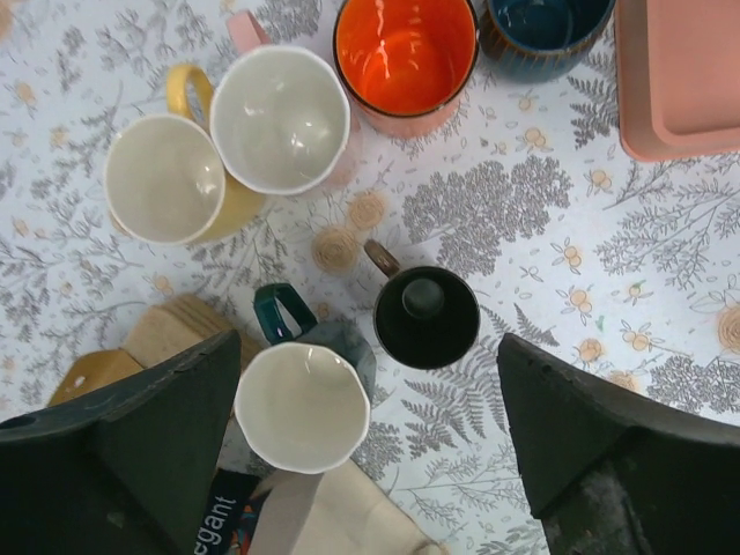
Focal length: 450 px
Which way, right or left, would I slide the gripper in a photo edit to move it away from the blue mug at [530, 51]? left
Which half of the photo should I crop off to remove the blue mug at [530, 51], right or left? right
